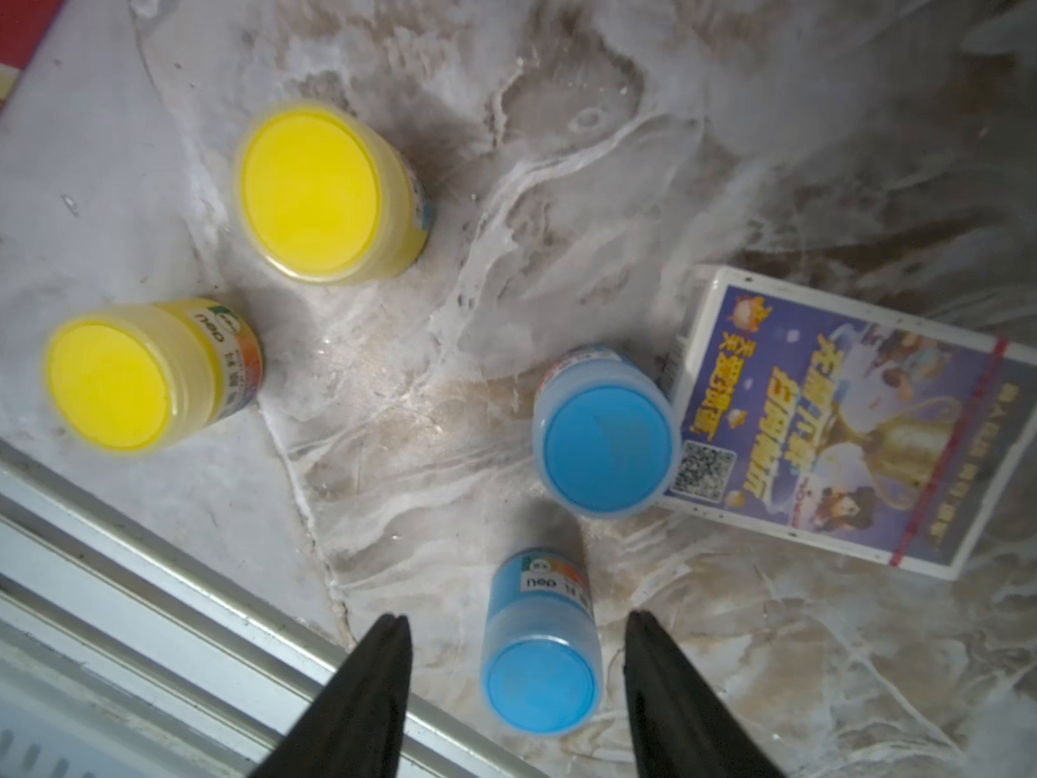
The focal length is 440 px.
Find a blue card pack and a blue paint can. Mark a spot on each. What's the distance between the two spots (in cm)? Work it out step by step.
Blue card pack: pixel (861, 424), depth: about 11.0 cm
Blue paint can: pixel (540, 681), depth: about 11.6 cm
Difference in the image plane: about 10.3 cm
Depth difference = 11.6 - 11.0 = 0.6 cm
Distance = sqrt(difference in the image plane^2 + depth difference^2) = sqrt(10.3^2 + 0.6^2) = 10.3 cm
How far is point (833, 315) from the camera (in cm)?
10.3
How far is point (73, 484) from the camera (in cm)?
14.6
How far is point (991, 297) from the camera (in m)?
0.118
